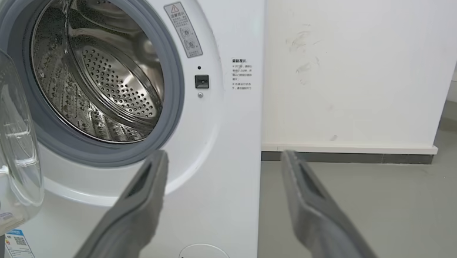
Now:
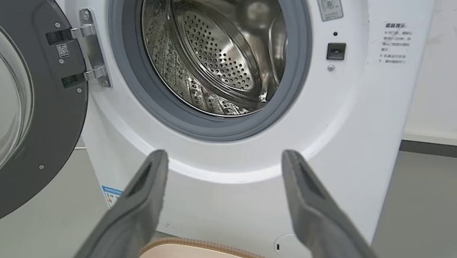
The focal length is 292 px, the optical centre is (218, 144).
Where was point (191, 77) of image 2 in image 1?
[93, 108]
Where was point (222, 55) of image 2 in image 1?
[124, 86]
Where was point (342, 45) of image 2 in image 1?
[206, 76]
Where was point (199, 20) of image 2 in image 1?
[98, 54]
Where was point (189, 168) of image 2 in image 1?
[90, 196]
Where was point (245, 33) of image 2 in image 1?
[142, 66]
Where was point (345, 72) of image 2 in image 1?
[211, 98]
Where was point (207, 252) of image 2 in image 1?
out of view
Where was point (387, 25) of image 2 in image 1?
[233, 60]
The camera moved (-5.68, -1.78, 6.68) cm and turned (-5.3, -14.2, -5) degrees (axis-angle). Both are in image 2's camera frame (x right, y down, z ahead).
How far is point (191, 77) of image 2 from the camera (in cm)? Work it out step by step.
Match in image 1: (93, 108)
Lens distortion: small
Without the rotation = (93, 108) rotated by (5.3, 14.2, 5) degrees = (175, 76)
Shift in x = 175 - 191 = -16 px
Pixels from centre = 175 - 218 = -43 px
Depth = (focal length × move right - pixels from centre × move ahead) / shift = (292 × (-5.68) - (-43) × 6.68) / (-16) = (-1658.56 - (-287.24)) / (-16) = -1371.32 / (-16) = 85.7 cm
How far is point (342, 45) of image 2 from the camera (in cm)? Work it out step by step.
Match in image 1: (206, 76)
Lens distortion: small
Without the rotation = (206, 76) rotated by (5.3, 14.2, 5) degrees = (287, 47)
Shift in x = 287 - 342 = -55 px
Pixels from centre = 287 - 218 = 69 px
Depth = (focal length × move right - pixels from centre × move ahead) / shift = (292 × (-5.68) - 69 × 6.68) / (-55) = (-1658.56 - 460.92) / (-55) = -2119.48 / (-55) = 38.5 cm
